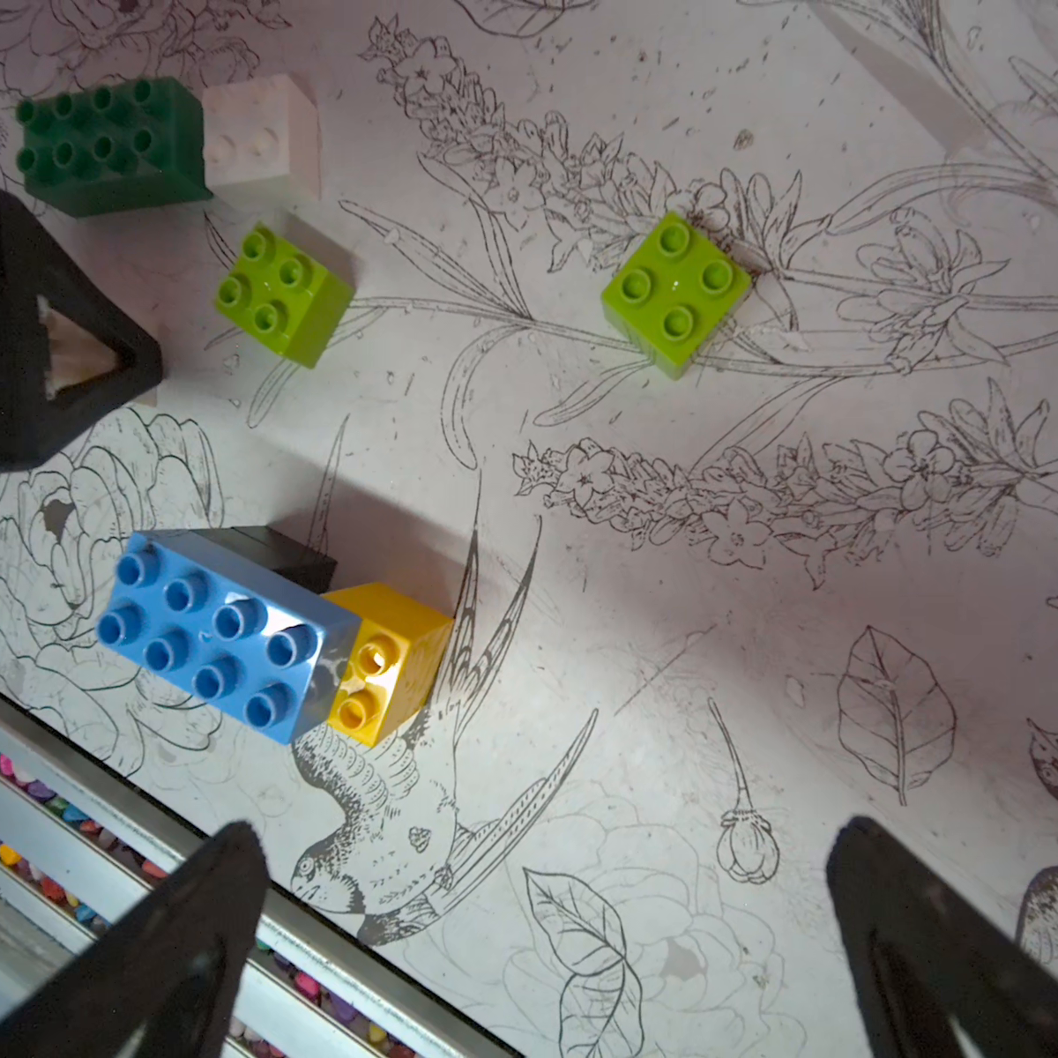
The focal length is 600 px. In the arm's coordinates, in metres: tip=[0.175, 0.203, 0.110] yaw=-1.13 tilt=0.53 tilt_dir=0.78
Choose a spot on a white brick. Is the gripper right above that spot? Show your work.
White brick: pixel (257, 115)
Where the gripper would land: (610, 694)
Gap right in the image ≈ -0.116 m
Gap up in the image ≈ 0.180 m
Image right, in the arm's axes = (cos(yaw), sin(yaw)) = (cos(-1.13), sin(-1.13)) = (0.427, -0.904)
Image up, in the arm's axes = (-sin(yaw), cos(yaw)) = (0.904, 0.427)
Move = gap right * image right + gap up * image up = -0.116 * (0.427, -0.904) + 0.180 * (0.904, 0.427) = (0.113, 0.182) m
Goal = tip + move = (0.175, 0.203) + (0.113, 0.182) = (0.288, 0.385) m
Distance to move = sqrt(0.113^2 + 0.182^2) = 0.214 m
Lined up (within 0.02 m)? 0.214 >= 0.02, so no
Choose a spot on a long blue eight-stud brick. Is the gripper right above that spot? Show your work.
Long blue eight-stud brick: pixel (234, 633)
Where the gripper would land: (610, 694)
Gap right in the image ≈ -0.093 m
Gap up in the image ≈ 0.024 m
Image right, in the arm's axes = (cos(yaw), sin(yaw)) = (cos(-1.13), sin(-1.13)) = (0.427, -0.904)
Image up, in the arm's axes = (-sin(yaw), cos(yaw)) = (0.904, 0.427)
Move = gap right * image right + gap up * image up = -0.093 * (0.427, -0.904) + 0.024 * (0.904, 0.427) = (-0.018, 0.094) m
Goal = tip + move = (0.175, 0.203) + (-0.018, 0.094) = (0.157, 0.297) m
Distance to move = sqrt((-0.018)^2 + 0.094^2) = 0.096 m
Lined up (within 0.02 m)? 0.096 >= 0.02, so no
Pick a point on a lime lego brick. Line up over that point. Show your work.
Lime lego brick: pixel (674, 292)
Where the gripper would land: (610, 694)
Gap right in the image ≈ 0.021 m
Gap up in the image ≈ 0.115 m
Image right, in the arm's axes = (cos(yaw), sin(yaw)) = (cos(-1.13), sin(-1.13)) = (0.427, -0.904)
Image up, in the arm's axes = (-sin(yaw), cos(yaw)) = (0.904, 0.427)
Move = gap right * image right + gap up * image up = 0.021 * (0.427, -0.904) + 0.115 * (0.904, 0.427) = (0.113, 0.030) m
Goal = tip + move = (0.175, 0.203) + (0.113, 0.030) = (0.288, 0.233) m
Distance to move = sqrt(0.113^2 + 0.030^2) = 0.117 m
Lined up already (within 0.02 m)? 0.117 >= 0.02, so no
